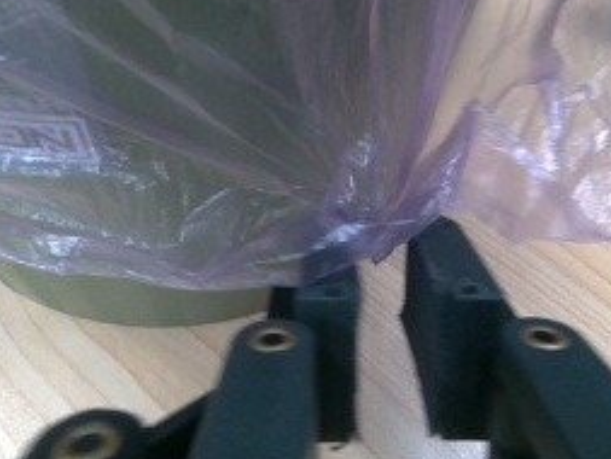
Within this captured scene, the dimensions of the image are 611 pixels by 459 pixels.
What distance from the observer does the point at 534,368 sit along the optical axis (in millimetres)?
62

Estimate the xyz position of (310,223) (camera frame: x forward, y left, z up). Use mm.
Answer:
(85, -1, 1)

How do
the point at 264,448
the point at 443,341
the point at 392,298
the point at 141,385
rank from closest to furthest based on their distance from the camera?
the point at 264,448, the point at 443,341, the point at 141,385, the point at 392,298

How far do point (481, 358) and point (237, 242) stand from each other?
42 millimetres

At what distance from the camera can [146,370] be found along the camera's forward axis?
0.144m

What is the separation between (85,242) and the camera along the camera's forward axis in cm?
9.1

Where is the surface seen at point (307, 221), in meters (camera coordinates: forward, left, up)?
(0.085, -0.001, 0.001)

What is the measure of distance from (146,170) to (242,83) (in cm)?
2.1

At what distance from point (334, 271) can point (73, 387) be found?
0.297 ft

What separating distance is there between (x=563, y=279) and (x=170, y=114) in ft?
0.475

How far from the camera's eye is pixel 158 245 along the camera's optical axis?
9.1cm

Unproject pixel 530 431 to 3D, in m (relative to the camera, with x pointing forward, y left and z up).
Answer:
(0.060, -0.026, -0.023)

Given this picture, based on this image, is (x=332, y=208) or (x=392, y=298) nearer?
(x=332, y=208)

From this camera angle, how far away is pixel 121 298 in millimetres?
142

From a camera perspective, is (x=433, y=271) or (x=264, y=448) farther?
(x=433, y=271)

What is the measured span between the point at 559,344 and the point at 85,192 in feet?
0.236

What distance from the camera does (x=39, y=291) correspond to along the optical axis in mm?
148

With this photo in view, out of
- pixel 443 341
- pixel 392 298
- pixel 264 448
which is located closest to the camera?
pixel 264 448

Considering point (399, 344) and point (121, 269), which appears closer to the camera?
point (121, 269)

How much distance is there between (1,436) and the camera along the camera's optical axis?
13.2 cm

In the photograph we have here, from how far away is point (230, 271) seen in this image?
0.302 feet

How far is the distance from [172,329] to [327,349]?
0.086 metres

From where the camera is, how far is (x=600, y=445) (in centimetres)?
5.1
